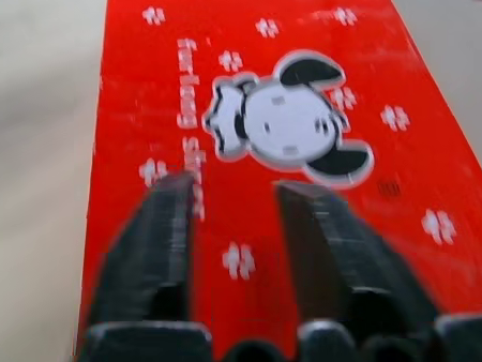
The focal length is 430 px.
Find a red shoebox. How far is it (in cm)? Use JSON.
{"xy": [247, 81], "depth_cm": 17.0}
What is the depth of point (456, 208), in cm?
13.6
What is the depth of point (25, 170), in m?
0.25
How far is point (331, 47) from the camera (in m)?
0.18
